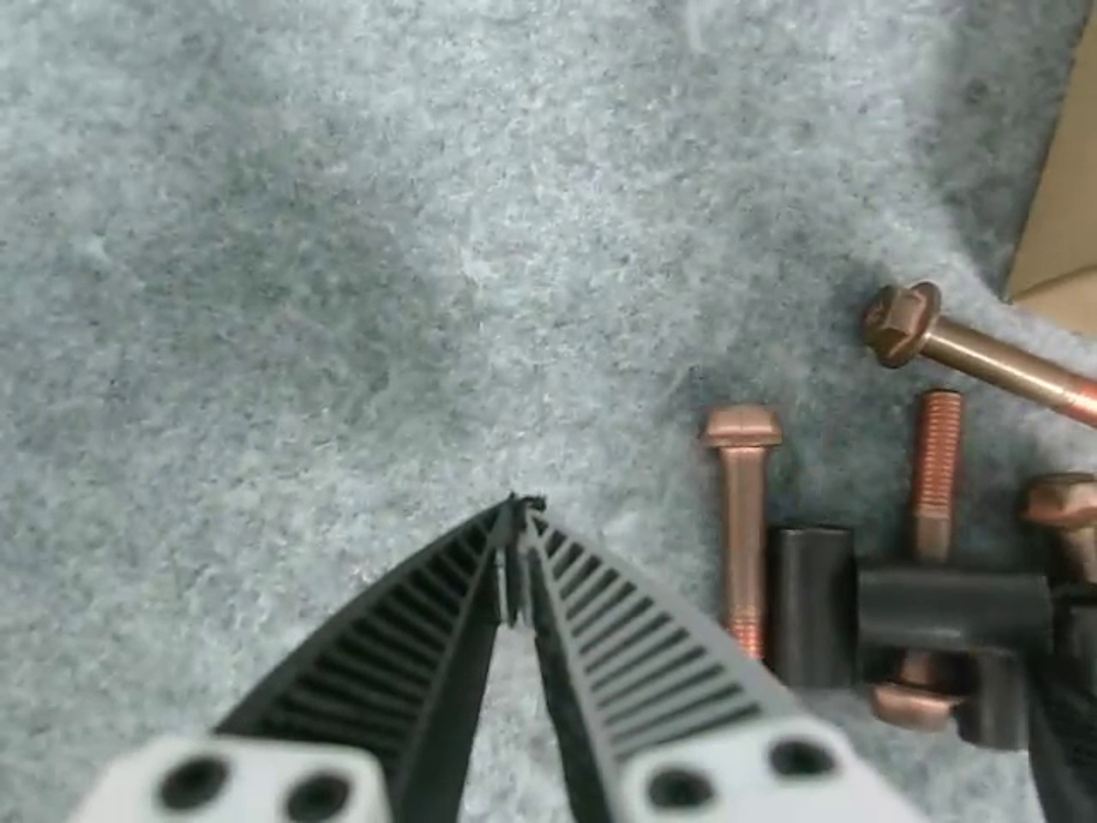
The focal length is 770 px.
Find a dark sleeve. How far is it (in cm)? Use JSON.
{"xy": [809, 604], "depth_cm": 16.7}
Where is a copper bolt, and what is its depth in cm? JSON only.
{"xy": [741, 516], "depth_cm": 17.1}
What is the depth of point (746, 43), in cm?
19.0
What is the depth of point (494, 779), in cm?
17.1
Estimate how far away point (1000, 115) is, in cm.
19.1
